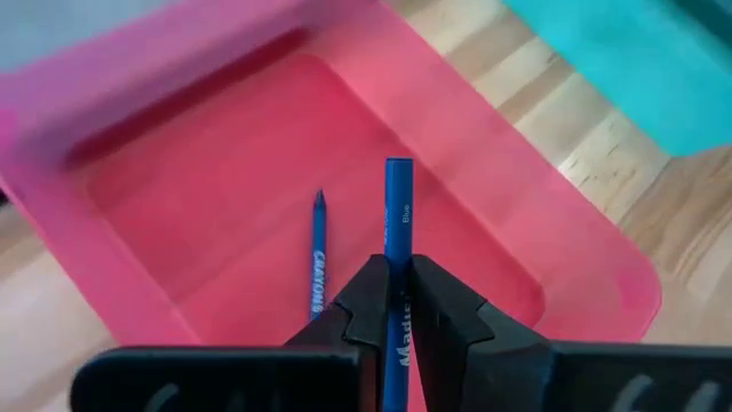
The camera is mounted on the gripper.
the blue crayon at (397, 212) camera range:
9.8 centimeters
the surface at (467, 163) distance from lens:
23.2 centimeters
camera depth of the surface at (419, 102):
22.9 centimeters
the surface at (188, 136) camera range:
22.0 centimeters
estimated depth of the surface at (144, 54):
18.1 centimeters
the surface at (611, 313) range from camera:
18.5 centimeters
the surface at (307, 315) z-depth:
20.0 centimeters
